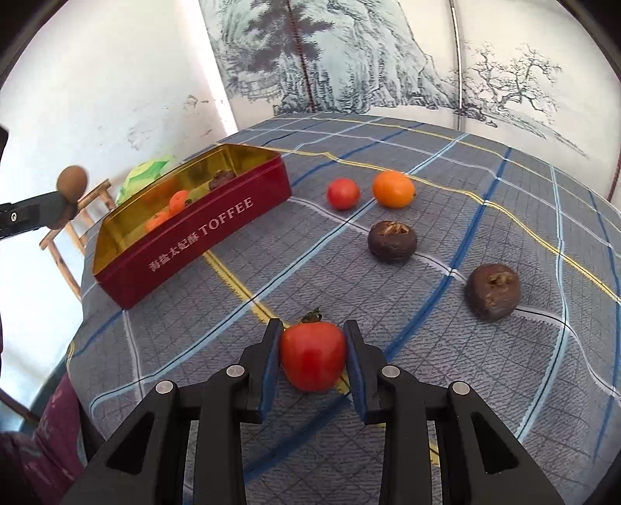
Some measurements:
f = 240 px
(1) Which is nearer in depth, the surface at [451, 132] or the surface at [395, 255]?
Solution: surface at [395, 255]
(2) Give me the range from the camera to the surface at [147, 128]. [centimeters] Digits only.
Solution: 76.0
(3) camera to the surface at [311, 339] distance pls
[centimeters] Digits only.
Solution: 10.0
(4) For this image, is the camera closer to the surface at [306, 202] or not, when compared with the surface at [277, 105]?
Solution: Yes
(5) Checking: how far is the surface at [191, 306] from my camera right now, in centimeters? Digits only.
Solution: 17.7
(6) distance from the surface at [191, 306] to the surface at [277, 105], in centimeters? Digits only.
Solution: 90.3
